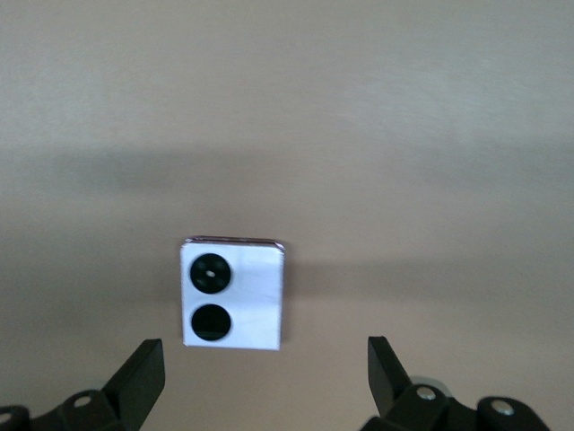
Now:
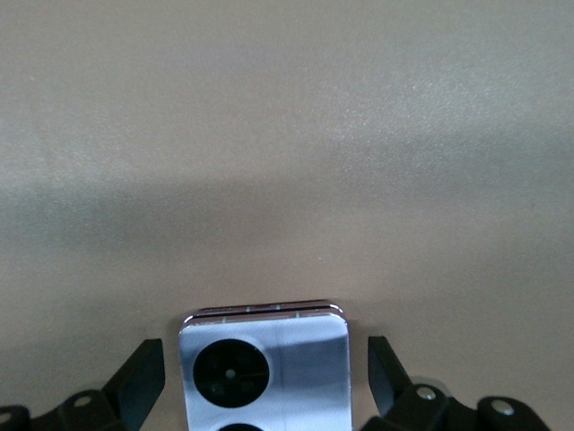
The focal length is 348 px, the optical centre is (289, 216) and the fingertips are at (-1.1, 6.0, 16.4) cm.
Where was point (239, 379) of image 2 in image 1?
[215, 277]
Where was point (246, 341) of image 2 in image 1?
[221, 256]
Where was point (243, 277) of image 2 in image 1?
[228, 219]
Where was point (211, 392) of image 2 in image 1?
[198, 283]
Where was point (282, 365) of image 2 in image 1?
[241, 273]
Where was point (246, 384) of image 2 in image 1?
[219, 281]
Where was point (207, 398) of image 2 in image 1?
[195, 286]
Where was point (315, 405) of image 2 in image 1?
[258, 300]
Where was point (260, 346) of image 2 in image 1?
[229, 260]
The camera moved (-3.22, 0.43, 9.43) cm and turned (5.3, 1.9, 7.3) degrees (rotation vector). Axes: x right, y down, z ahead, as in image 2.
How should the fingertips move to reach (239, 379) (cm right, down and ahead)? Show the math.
In image 1: (215, 277)
Lens distortion: small
Without the rotation = (215, 277) rotated by (-5.3, -1.9, -7.3) degrees = (212, 321)
Shift in y = 321 - 379 = -58 px
Pixels from centre = 321 - 216 = 105 px
Depth = (focal length · move down - pixels from centre · move ahead) / shift = (348 · 0.43 - 105 · 9.43) / (-58) = (149.64 - 990.15) / (-58) = -840.51 / (-58) = 14.5 cm
Right of the camera = (x - centre x) · depth / focal length = (239 - 289) · 14.5 / 348 = -2.1 cm
Down from the camera = (y - centre y) · depth / focal length = (379 - 216) · 14.5 / 348 = 6.8 cm
From the fingertips = (right, down, depth) - fingertips = (-2.1, 6.8, 14.5) - (-1.1, 6.0, 16.4) = (-1.0, 0.8, -1.9) cm
Would the fingertips close on that exact spot? yes
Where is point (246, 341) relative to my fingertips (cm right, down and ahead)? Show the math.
In image 1: (221, 256)
Lens distortion: small
Without the rotation = (221, 256) rotated by (-5.3, -1.9, -7.3) degrees = (216, 299)
Shift in y = 299 - 341 = -42 px
Pixels from centre = 299 - 216 = 83 px
Depth = (focal length · move down - pixels from centre · move ahead) / shift = (348 · 0.43 - 83 · 9.43) / (-42) = (149.64 - 782.69) / (-42) = -633.05 / (-42) = 15.1 cm
Right of the camera = (x - centre x) · depth / focal length = (246 - 289) · 15.1 / 348 = -1.9 cm
Down from the camera = (y - centre y) · depth / focal length = (341 - 216) · 15.1 / 348 = 5.4 cm
From the fingertips = (right, down, depth) - fingertips = (-1.9, 5.4, 15.1) - (-1.1, 6.0, 16.4) = (-0.8, -0.6, -1.3) cm
Would the fingertips close on that exact spot? yes
